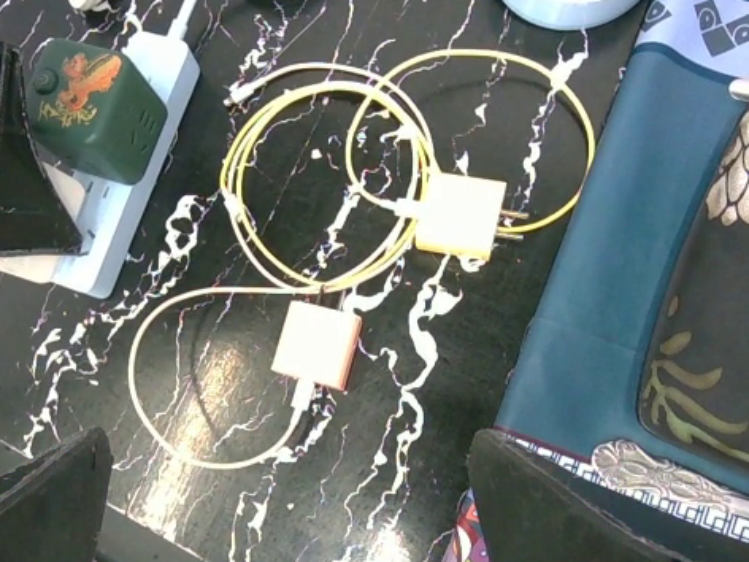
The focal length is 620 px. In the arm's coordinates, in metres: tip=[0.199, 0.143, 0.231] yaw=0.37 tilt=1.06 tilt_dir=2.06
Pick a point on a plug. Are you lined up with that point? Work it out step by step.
Plug: at (314, 353)
Spot straight below the gripper: (377, 460)
Error right in the picture ≈ -0.029 m
Error up in the picture ≈ 0.060 m
Picture right, in the arm's axes = (cos(yaw), sin(yaw)) = (cos(0.37), sin(0.37)) = (0.932, 0.362)
Picture up, in the arm's axes = (-sin(yaw), cos(yaw)) = (-0.362, 0.932)
Move = error right * picture right + error up * picture up = -0.029 * (0.932, 0.362) + 0.060 * (-0.362, 0.932) = (-0.049, 0.045) m
New position = tip + move = (0.199, 0.143) + (-0.049, 0.045) = (0.150, 0.188) m
Length of the move = sqrt((-0.049)^2 + 0.045^2) = 0.067 m
Lined up (within 0.02 m)? 0.067 >= 0.02, so no
